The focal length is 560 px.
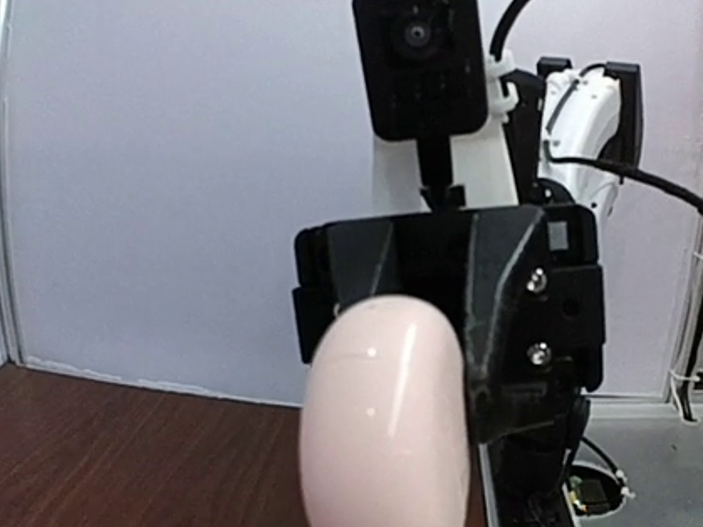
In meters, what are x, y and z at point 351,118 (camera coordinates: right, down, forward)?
(-0.002, -0.174, 0.668)

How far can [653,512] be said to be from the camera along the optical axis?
46.6cm

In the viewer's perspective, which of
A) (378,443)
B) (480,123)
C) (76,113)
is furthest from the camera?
(76,113)

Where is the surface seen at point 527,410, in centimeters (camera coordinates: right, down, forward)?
(4.6, 3.9, 14.0)

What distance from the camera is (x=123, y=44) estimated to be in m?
0.69

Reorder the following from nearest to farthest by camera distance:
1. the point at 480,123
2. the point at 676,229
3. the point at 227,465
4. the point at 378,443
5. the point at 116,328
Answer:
the point at 378,443 → the point at 480,123 → the point at 227,465 → the point at 676,229 → the point at 116,328

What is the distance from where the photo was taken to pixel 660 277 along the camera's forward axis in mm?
658

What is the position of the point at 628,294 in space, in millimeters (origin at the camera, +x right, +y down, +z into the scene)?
(358, 41, 672)

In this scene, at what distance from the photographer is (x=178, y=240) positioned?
743mm

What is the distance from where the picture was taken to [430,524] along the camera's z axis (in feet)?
0.23

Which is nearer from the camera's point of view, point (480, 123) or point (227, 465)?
point (480, 123)

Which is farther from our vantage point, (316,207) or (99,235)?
(99,235)

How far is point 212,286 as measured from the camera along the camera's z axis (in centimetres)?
74.9

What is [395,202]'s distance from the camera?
0.19 meters

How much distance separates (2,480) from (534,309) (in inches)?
23.33

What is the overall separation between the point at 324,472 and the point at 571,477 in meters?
0.56

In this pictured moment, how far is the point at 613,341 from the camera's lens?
2.267 ft

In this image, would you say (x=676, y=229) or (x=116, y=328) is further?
(x=116, y=328)

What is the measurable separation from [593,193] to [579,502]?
30.5 centimetres

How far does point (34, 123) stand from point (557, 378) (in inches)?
32.70

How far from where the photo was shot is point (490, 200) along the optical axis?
187 mm

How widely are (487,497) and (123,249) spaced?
57.4 centimetres

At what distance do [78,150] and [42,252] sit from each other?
0.561ft
